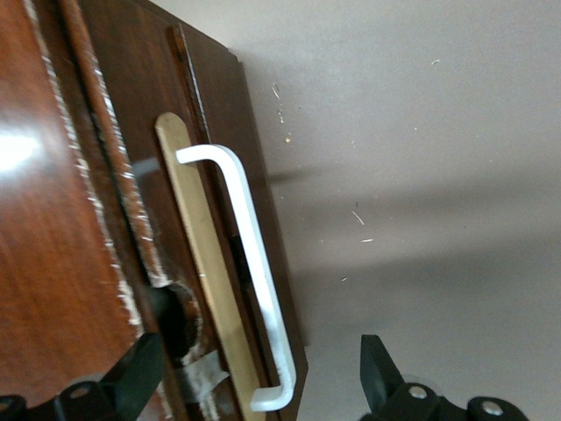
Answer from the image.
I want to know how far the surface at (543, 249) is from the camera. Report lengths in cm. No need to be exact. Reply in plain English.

Seen from the camera, the surface at (543, 249) lies at a depth of 29 cm.

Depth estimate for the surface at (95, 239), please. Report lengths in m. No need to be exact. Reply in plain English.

Along the camera's viewing axis, the surface at (95, 239) is 0.14 m out.

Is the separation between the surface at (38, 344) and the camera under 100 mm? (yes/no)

No

